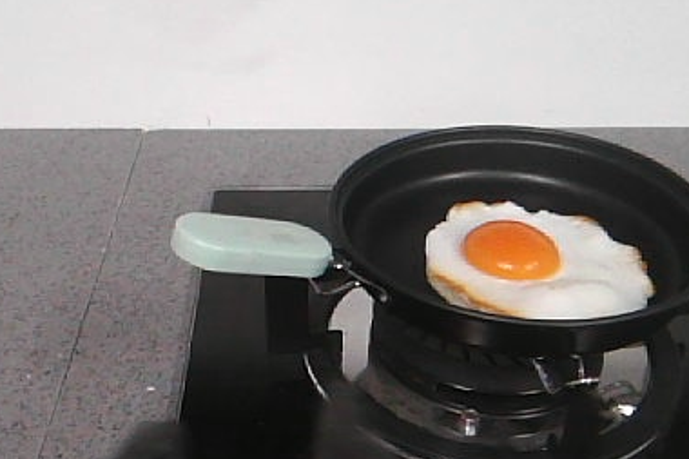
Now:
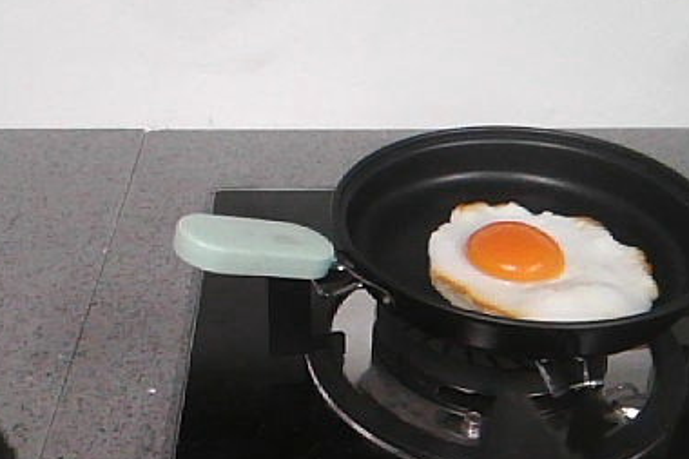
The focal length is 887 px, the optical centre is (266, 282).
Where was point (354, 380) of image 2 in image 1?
[352, 377]
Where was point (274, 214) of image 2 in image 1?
[272, 214]
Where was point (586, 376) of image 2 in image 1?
[582, 373]
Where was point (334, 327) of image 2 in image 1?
[332, 325]
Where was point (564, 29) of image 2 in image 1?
[562, 29]
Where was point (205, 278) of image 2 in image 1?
[204, 276]
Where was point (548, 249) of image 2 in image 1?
[544, 248]
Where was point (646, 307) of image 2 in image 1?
[641, 305]
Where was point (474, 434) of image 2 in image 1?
[471, 431]
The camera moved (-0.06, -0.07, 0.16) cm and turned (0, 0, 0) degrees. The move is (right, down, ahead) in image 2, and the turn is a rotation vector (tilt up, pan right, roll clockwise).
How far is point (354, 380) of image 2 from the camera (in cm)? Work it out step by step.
Same point in image 1: (352, 377)
Lens distortion: small
Without the rotation = (352, 377) rotated by (0, 0, 0) degrees = (352, 377)
Shift in y = 377 − 380 = -3 px, too small to triangulate
Depth by eye ≈ 41.2 cm
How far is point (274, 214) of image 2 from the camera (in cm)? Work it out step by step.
Same point in image 1: (272, 214)
Lens distortion: small
Without the rotation = (272, 214) rotated by (0, 0, 0) degrees = (272, 214)
Shift in x = 272 − 274 = -2 px, too small to triangulate
Depth by eye ≈ 56.2 cm
